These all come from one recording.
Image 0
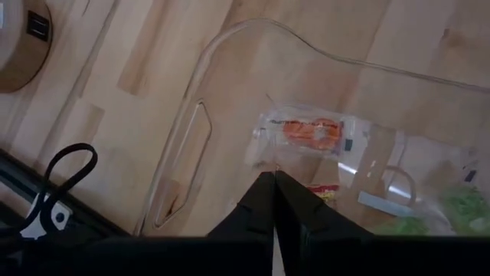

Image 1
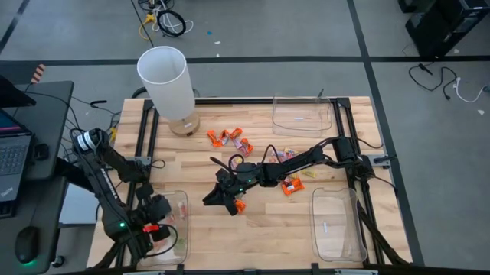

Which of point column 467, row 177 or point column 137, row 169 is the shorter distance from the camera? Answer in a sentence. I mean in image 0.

I'd say point column 467, row 177.

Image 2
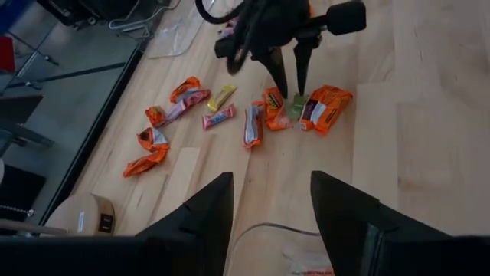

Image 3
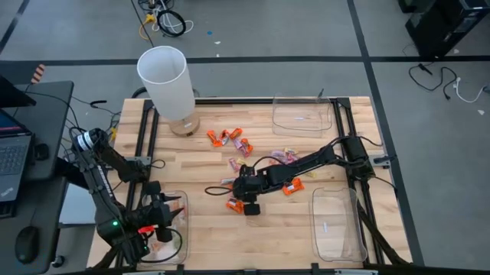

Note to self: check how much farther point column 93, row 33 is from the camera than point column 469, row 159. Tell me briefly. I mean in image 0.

Around 110mm deeper.

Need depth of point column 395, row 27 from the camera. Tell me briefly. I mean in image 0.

About 204mm from the camera.

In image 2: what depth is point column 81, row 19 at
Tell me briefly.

Roughly 3409mm.

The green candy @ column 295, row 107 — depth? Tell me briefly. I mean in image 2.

Approximately 357mm.

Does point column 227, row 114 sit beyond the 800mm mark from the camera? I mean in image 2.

nope

